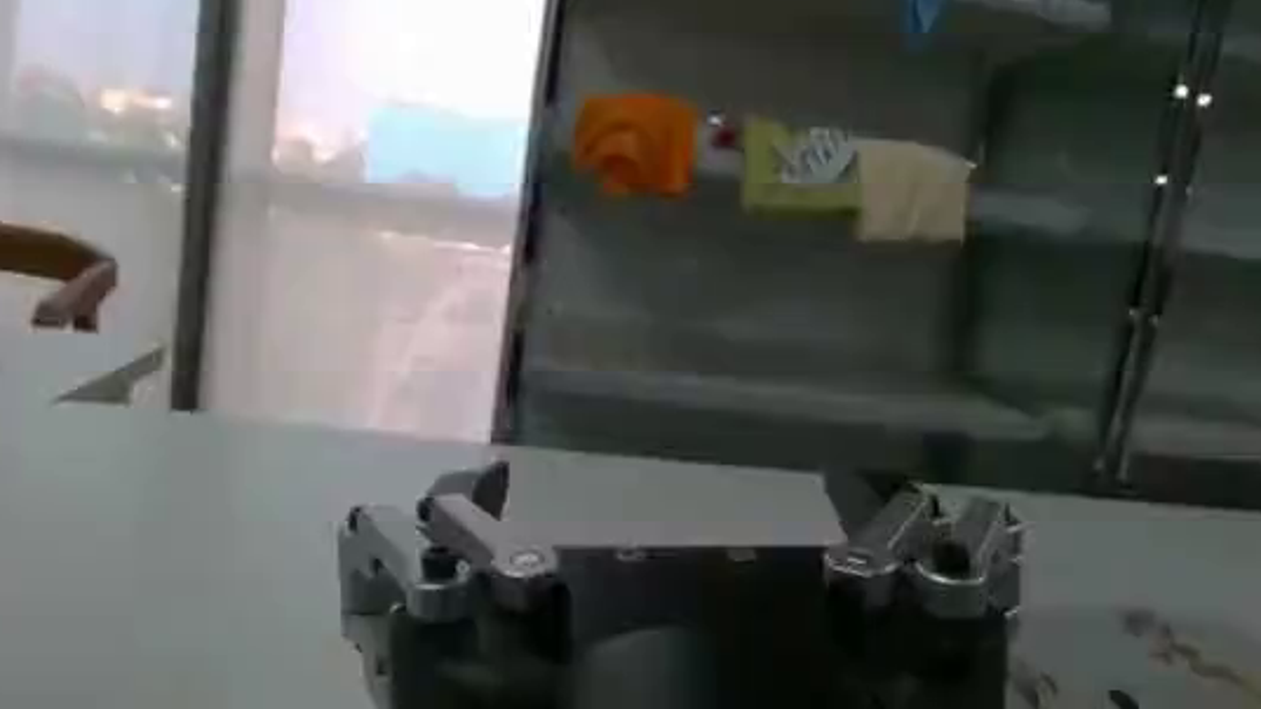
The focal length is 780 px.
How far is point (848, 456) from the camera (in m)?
1.641
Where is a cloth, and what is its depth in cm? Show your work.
Location: (912, 177)
Edge pixels: (913, 144), (913, 238)
Apparent size = 238 - 144 = 94 px
Physical size: about 15.0 cm
Distance from the camera = focal length * physical size / apparent size = 780 * 15.0 / 94 = 124.5 cm
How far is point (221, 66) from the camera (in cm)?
164.6
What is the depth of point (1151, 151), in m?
1.206
